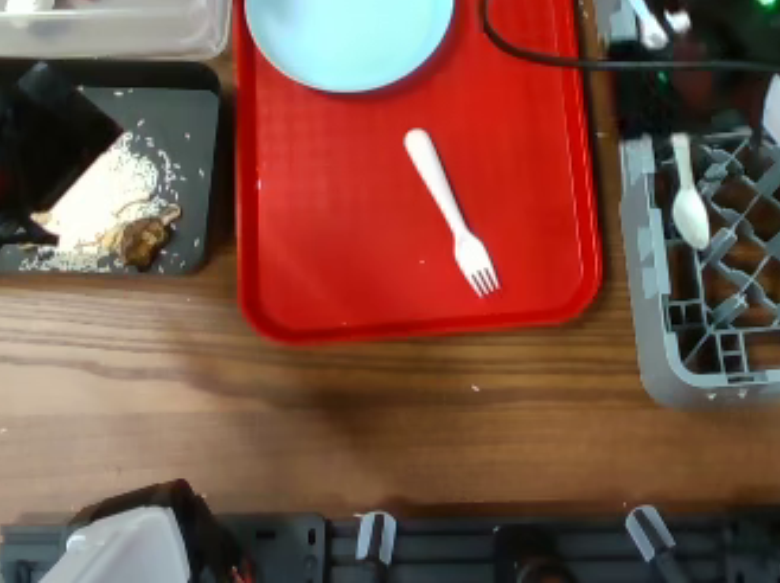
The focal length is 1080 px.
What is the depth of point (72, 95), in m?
0.660
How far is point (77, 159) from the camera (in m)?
0.638
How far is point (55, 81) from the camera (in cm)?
66.6
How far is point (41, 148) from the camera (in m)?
0.636
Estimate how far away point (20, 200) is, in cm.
61.0
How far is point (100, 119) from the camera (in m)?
0.661
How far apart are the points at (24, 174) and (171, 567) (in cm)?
25.5
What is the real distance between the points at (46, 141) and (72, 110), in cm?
3.0
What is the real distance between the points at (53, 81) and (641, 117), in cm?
36.6
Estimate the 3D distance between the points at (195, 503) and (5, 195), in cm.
25.1
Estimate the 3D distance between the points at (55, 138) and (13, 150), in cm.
4.0
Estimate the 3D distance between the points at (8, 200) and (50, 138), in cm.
5.8
